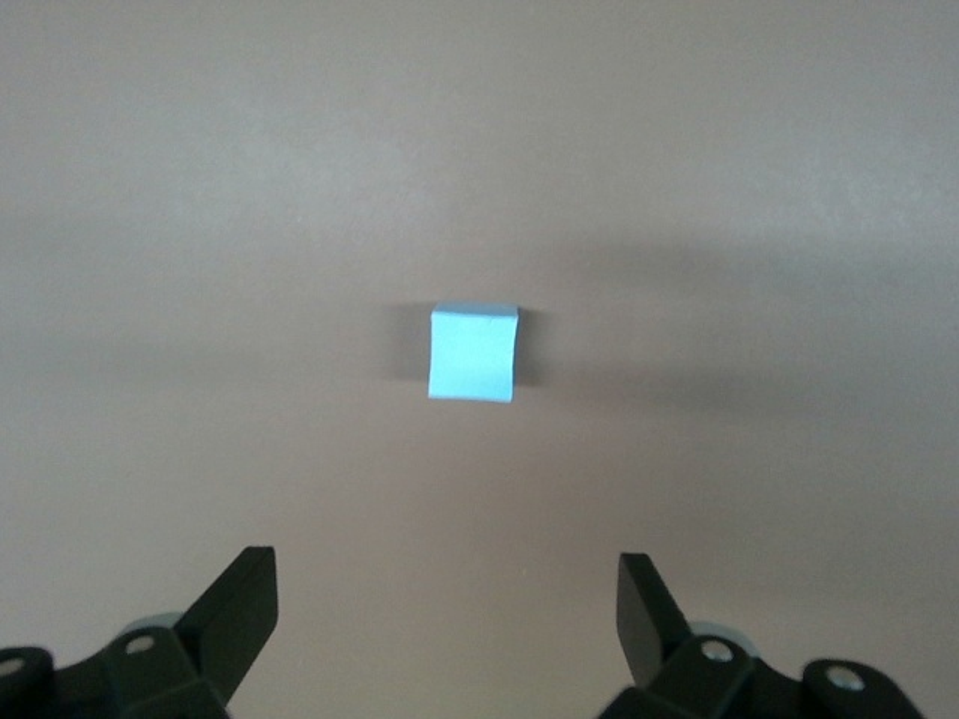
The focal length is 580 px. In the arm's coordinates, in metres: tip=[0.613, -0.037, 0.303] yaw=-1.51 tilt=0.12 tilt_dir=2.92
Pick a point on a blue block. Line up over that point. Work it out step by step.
Blue block: at (474, 336)
Spot straight below the gripper: (481, 384)
Gap right in the image ≈ -0.005 m
Gap up in the image ≈ 0.033 m
Image right, in the arm's axes = (cos(yaw), sin(yaw)) = (cos(-1.51), sin(-1.51)) = (0.061, -0.998)
Image up, in the arm's axes = (-sin(yaw), cos(yaw)) = (0.998, 0.061)
Move = gap right × image right + gap up × image up = -0.005 × (0.061, -0.998) + 0.033 × (0.998, 0.061) = (0.033, 0.007) m
New position = tip + move = (0.613, -0.037) + (0.033, 0.007) = (0.646, -0.030) m
Length of the move = √(0.033² + 0.007²) = 0.034 m
Lined up already (within 0.02 m)? 0.034 ≥ 0.02, so no
